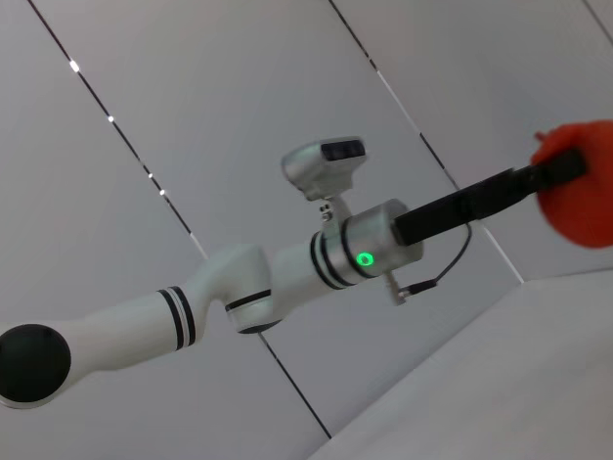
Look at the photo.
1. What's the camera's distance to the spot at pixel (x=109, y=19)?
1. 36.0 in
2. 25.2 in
1. 36.0 in
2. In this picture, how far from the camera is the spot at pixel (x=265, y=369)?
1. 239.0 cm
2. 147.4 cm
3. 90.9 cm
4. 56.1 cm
3. 90.9 cm
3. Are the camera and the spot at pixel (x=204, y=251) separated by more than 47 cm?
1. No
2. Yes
2. Yes
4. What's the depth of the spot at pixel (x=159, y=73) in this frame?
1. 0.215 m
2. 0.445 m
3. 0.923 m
3. 0.923 m
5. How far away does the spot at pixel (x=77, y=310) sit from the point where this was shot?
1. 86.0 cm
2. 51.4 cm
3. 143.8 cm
1. 86.0 cm
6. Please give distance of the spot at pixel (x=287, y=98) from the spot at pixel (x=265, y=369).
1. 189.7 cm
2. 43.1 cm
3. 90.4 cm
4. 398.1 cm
2. 43.1 cm
